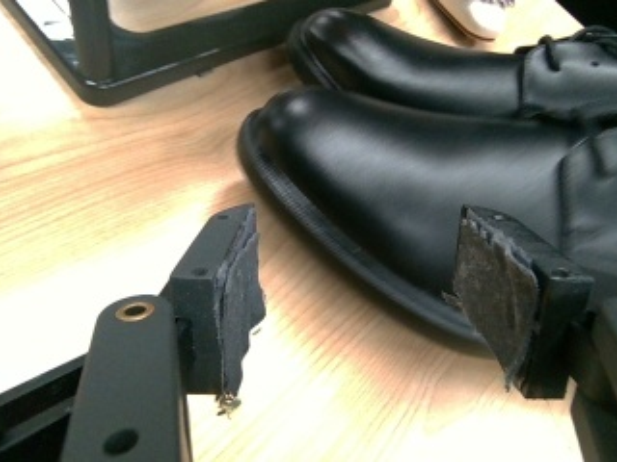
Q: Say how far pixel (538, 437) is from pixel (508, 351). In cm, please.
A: 17.2 centimeters
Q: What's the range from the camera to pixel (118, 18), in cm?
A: 24.8 centimeters
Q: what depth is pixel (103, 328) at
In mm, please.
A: 65 millimeters
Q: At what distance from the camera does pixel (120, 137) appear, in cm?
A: 21.3 centimeters
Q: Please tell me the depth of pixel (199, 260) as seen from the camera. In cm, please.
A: 7.8 centimeters
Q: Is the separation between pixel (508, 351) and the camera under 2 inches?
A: no
